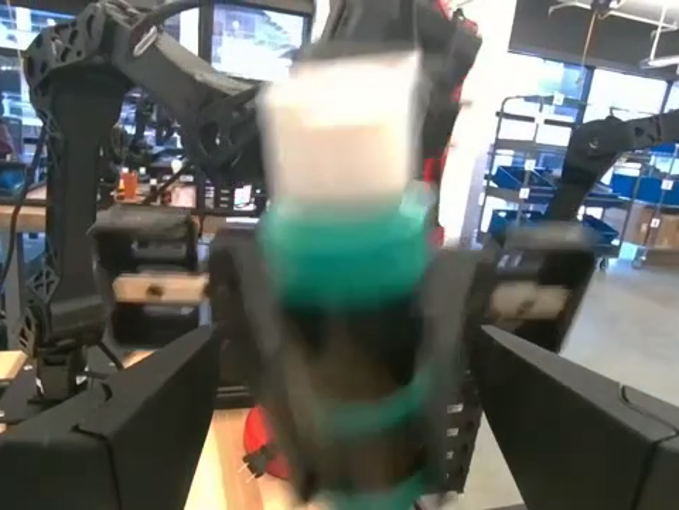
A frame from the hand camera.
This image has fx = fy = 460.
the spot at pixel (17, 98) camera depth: 3.666m
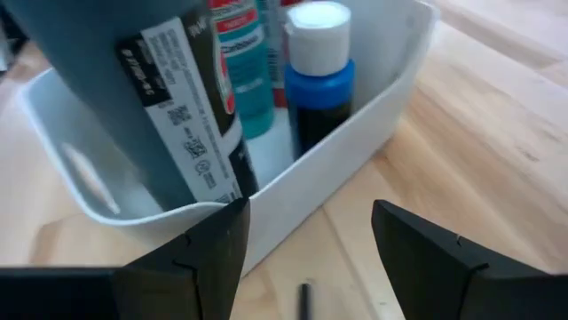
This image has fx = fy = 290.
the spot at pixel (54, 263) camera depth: 0.170m
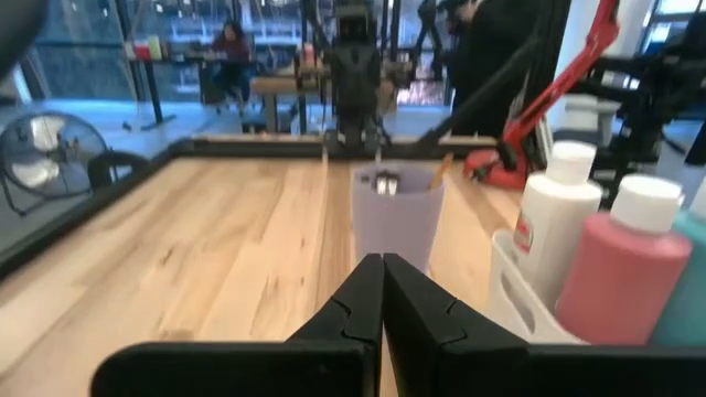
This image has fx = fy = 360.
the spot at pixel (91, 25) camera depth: 4.224m
